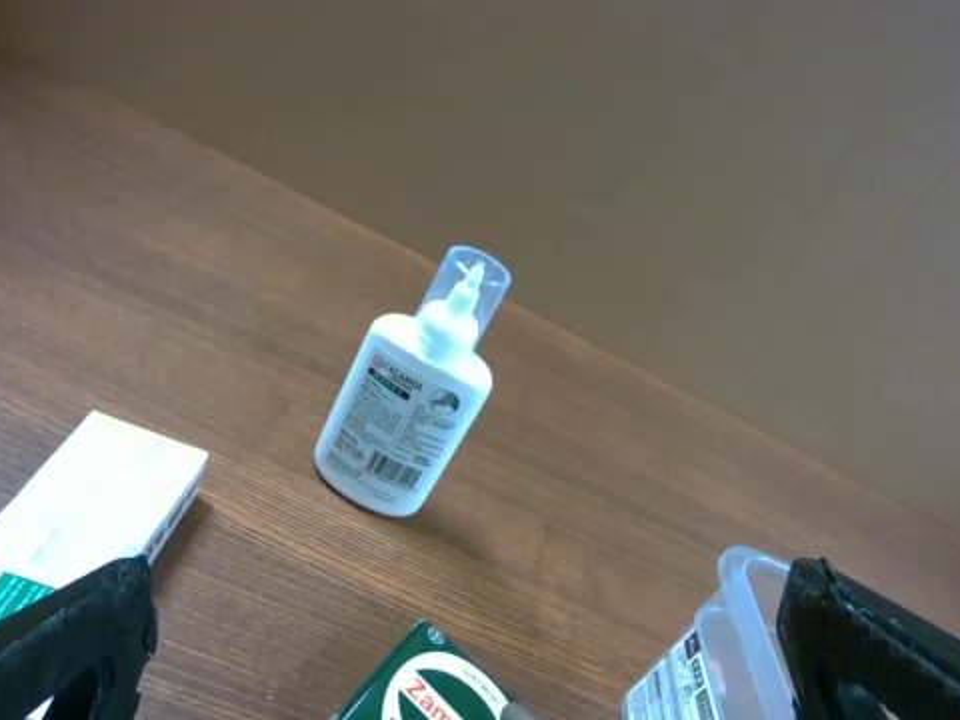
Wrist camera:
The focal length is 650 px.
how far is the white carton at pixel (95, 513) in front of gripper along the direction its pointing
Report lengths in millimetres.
114 mm from the fingertips.
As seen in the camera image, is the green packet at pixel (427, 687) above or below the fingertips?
The green packet at pixel (427, 687) appears below the fingertips in the camera image.
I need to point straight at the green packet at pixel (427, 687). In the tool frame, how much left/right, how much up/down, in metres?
The alignment correction needed for the green packet at pixel (427, 687) in gripper coordinates is 0.016 m left and 0.140 m down.
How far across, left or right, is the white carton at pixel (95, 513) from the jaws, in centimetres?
It comes to 13.6 cm left.
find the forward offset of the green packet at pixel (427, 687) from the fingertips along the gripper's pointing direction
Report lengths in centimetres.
About 9.0 cm, forward only.
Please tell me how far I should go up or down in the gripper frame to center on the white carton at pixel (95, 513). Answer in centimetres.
The gripper's vertical error to the white carton at pixel (95, 513), expressed in its own frame, is 8.0 cm down.
